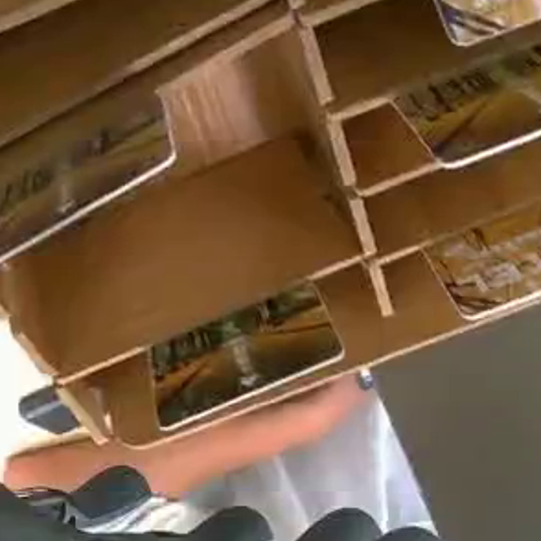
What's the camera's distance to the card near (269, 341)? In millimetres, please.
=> I'd say 219mm.
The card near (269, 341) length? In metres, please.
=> Looks like 0.052m.
